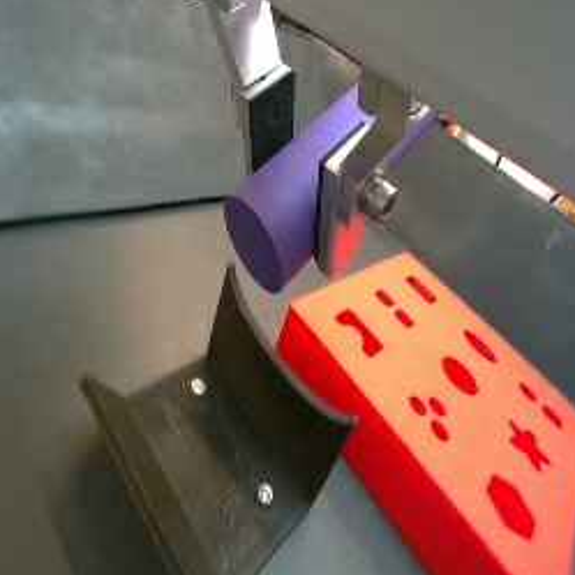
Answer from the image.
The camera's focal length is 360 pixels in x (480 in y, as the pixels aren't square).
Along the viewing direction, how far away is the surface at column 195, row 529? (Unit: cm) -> I'd estimate 20.7 cm.
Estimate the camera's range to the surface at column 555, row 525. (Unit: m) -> Somewhere near 0.256 m.
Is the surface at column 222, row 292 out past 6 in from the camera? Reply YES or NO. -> YES
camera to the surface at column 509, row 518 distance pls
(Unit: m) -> Maybe 0.243 m.
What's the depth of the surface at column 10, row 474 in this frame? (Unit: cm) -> The depth is 19.6 cm.
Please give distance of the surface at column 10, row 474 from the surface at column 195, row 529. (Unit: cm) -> Looks like 10.4 cm.
